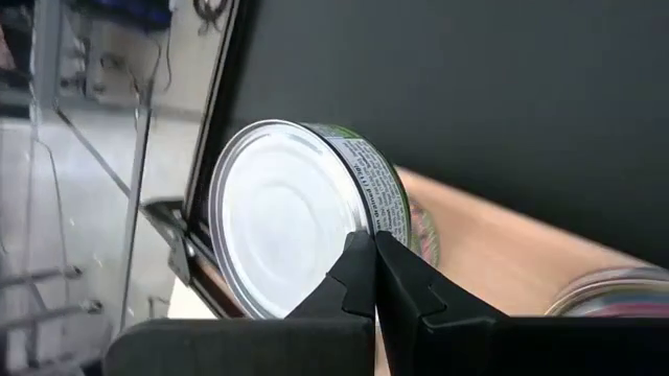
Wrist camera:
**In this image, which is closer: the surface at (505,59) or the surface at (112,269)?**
the surface at (505,59)

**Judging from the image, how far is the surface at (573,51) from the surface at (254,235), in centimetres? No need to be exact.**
23 centimeters

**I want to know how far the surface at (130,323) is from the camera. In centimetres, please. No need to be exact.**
271 centimeters

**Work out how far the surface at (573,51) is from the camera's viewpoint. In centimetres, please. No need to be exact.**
22 centimeters

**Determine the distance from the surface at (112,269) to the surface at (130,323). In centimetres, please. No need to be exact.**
48 centimeters

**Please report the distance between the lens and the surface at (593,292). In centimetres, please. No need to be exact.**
18 centimeters

